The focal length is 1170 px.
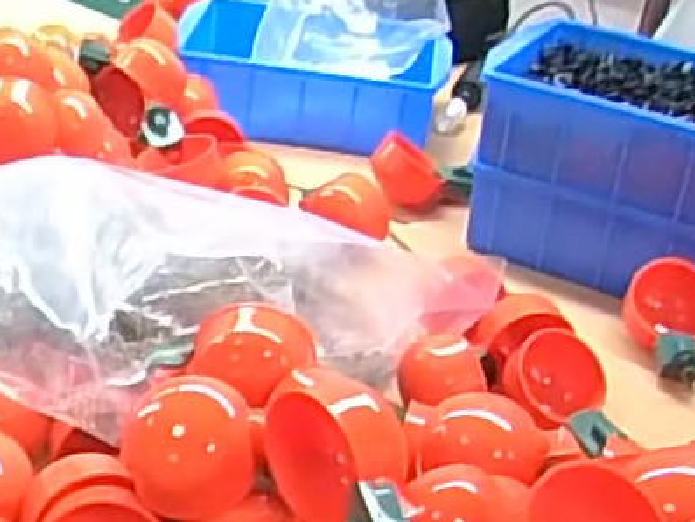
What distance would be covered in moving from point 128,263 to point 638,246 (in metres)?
0.387

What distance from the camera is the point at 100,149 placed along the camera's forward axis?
0.906 metres

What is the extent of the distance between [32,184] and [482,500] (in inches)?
14.41

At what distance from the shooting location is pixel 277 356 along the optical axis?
1.928 feet

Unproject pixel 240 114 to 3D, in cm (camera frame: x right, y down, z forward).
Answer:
(-9.6, -13.1, 106.6)

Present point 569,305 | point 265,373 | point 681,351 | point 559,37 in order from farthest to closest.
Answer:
point 559,37 > point 569,305 > point 681,351 > point 265,373

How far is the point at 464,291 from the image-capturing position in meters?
0.774

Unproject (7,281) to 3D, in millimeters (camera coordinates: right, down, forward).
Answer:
(-182, 11, 625)

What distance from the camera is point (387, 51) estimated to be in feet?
3.766

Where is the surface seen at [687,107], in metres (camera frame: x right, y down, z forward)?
(0.249, -0.112, 0.874)

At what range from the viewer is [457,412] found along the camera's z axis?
0.610m

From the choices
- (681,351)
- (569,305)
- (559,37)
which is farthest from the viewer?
(559,37)

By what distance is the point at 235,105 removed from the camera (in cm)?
106.0

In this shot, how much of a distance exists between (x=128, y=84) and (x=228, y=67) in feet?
0.356

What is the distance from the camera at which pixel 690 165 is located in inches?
32.84

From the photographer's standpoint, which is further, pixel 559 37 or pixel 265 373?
pixel 559 37

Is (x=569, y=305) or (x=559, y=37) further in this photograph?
(x=559, y=37)

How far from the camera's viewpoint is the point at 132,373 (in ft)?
1.994

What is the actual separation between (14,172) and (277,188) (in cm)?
24.0

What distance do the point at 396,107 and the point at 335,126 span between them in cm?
5.8

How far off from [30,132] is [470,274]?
1.085 ft

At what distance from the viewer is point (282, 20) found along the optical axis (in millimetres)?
1113
